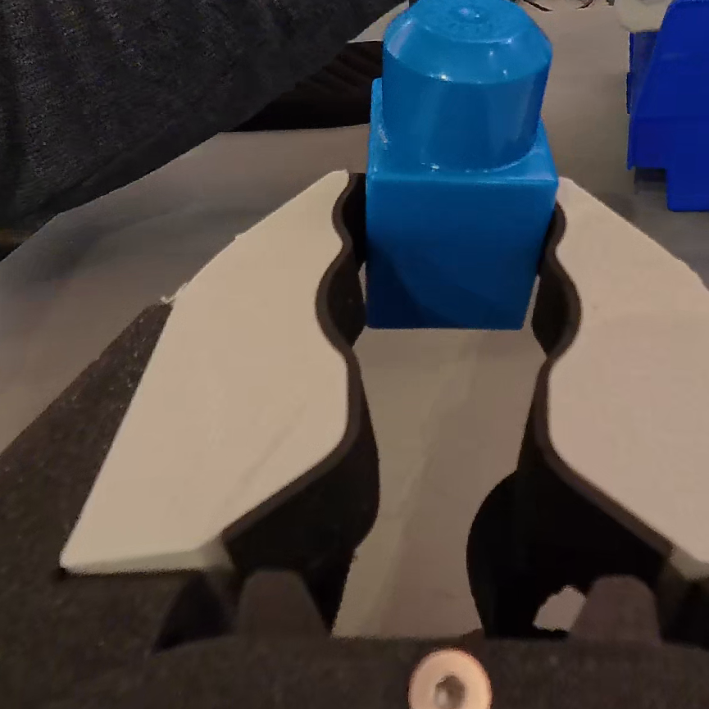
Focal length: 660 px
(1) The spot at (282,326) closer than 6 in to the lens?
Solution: yes
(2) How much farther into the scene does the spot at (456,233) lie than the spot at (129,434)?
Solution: 1.2 in
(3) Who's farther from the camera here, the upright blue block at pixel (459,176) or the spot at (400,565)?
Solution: the spot at (400,565)
